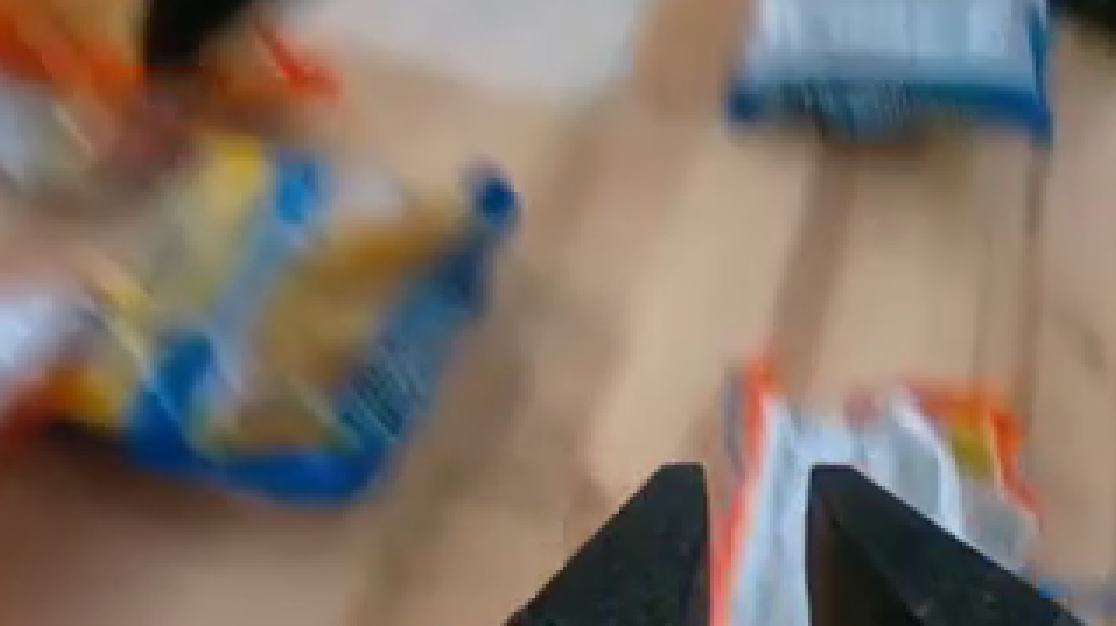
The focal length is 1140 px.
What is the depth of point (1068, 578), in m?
0.368
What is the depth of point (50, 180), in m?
0.376
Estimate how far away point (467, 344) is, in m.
0.382
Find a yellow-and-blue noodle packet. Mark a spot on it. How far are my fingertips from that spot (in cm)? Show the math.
Where the fingertips would meet: pixel (762, 513), depth ≈ 11.0 cm
Yellow-and-blue noodle packet: pixel (292, 302), depth ≈ 33.2 cm
Ahead = object depth − fingertip depth = 33.2 − 11.0 = 22.2 cm
Right of the fingertips ≈ -11.7 cm
Down from the fingertips ≈ -2.3 cm
Total distance = √(ahead² + right² + down²) = √(22.2² + (-11.7)² + (-2.3)²) = 25.2 cm
